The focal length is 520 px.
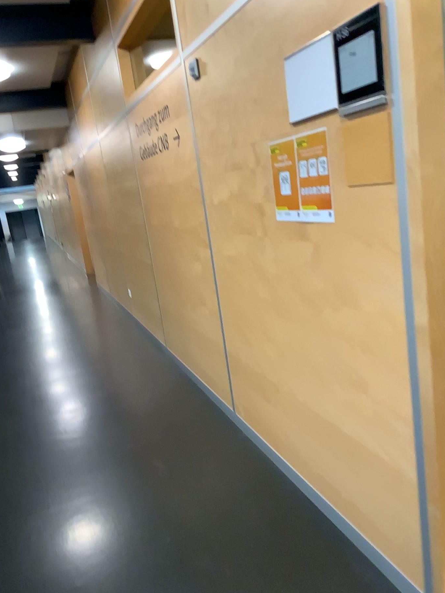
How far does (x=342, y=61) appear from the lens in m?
1.44

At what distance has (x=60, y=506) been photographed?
253cm

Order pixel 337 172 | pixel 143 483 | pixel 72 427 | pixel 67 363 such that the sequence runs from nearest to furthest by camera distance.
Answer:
pixel 337 172 < pixel 143 483 < pixel 72 427 < pixel 67 363

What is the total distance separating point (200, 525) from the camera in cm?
224

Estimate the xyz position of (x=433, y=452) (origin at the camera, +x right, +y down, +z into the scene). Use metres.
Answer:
(0.59, 0.44, 1.45)

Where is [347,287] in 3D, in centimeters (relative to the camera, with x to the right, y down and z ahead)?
(41, -3, 169)

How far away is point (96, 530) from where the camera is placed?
2301 millimetres

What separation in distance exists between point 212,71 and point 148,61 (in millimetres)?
1546

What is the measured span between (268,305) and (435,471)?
1046mm

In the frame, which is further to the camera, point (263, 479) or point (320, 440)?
point (263, 479)

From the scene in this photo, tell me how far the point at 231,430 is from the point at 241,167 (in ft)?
5.16

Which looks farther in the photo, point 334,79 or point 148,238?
point 148,238

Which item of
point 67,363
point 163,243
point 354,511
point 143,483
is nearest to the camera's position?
point 354,511

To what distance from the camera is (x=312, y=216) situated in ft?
5.91

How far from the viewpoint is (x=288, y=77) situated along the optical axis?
174 cm

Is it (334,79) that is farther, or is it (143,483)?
(143,483)

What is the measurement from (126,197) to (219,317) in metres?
2.30

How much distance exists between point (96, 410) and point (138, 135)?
198 cm

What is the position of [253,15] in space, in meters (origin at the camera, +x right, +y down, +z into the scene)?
(0.11, -1.03, 1.90)

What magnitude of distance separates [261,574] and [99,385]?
2483 mm

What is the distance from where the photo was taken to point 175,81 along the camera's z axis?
9.65 feet

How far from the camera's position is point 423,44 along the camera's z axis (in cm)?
123

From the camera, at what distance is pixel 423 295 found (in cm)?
136
